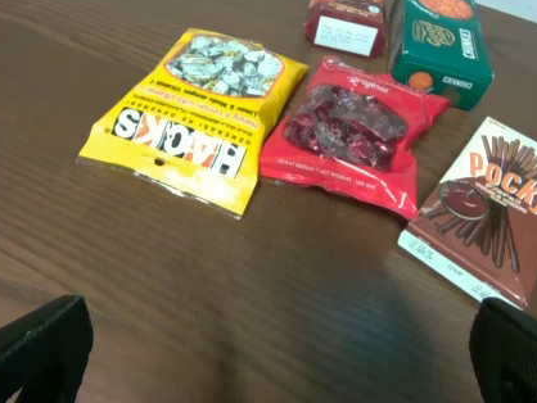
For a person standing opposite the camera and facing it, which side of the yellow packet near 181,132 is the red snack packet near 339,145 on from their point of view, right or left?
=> Left.
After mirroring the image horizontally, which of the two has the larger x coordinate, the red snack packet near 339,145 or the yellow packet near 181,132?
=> The yellow packet.
